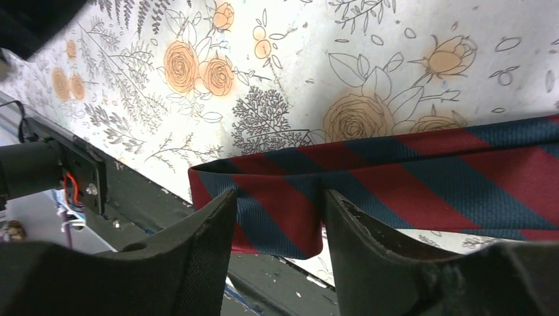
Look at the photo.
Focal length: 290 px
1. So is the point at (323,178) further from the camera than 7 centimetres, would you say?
yes
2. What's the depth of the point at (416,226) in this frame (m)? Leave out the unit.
0.142
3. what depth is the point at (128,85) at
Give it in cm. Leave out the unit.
26.3
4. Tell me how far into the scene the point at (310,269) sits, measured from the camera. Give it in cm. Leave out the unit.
20.0
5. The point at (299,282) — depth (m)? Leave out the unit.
0.208
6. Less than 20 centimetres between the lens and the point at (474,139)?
yes
